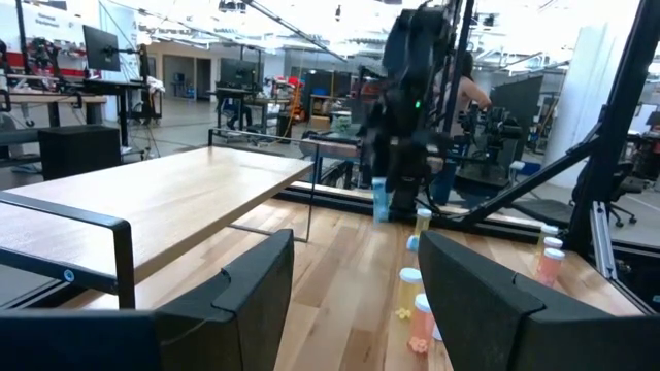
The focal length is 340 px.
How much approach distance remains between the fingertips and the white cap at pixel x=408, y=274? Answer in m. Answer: 0.244 metres.
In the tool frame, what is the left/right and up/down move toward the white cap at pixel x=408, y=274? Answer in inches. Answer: Shift 3.2 inches to the right and 7.0 inches down.
